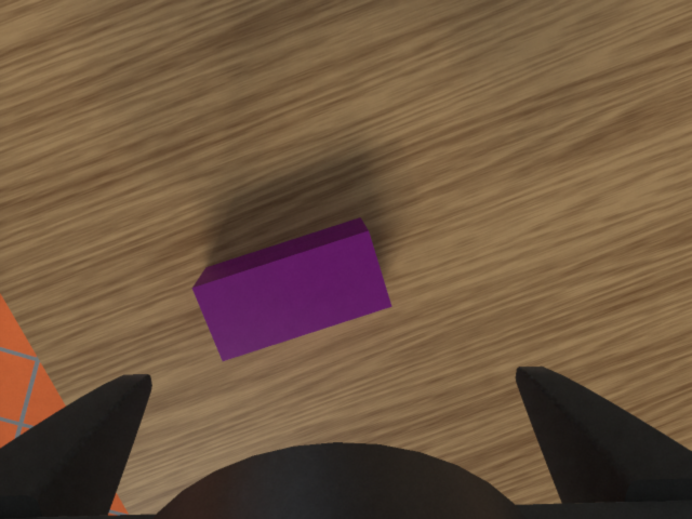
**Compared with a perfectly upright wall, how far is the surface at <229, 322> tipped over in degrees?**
90

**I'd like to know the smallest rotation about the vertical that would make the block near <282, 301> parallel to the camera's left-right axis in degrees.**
17

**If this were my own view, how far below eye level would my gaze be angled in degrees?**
75

